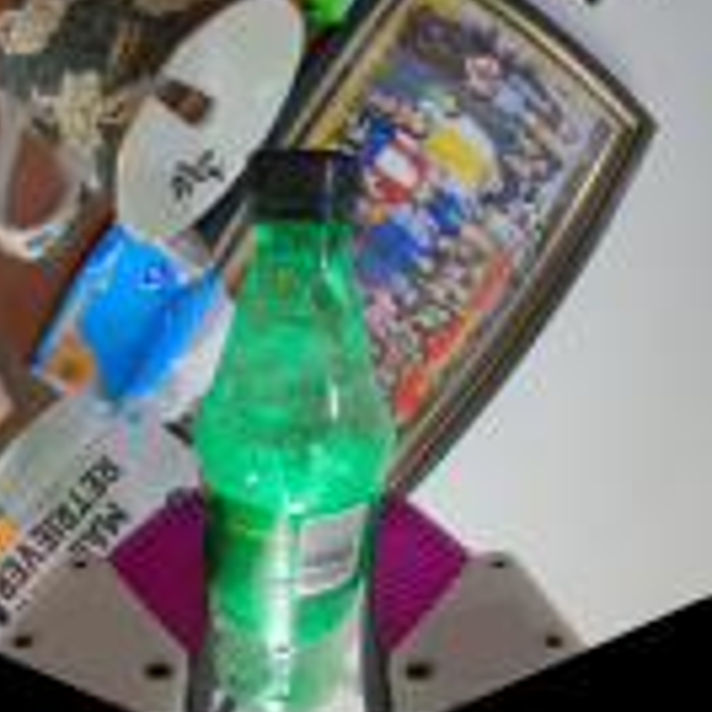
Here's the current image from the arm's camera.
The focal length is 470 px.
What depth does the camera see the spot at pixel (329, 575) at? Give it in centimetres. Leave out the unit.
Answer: 11.7
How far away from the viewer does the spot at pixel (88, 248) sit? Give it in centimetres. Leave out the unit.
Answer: 26.4
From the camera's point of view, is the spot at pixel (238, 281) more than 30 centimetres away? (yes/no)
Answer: Yes
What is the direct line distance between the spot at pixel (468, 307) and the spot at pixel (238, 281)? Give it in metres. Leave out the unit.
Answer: 0.242
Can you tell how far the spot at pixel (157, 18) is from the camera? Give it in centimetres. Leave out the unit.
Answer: 9.0
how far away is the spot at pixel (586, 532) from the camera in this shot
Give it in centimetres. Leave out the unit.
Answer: 60.8
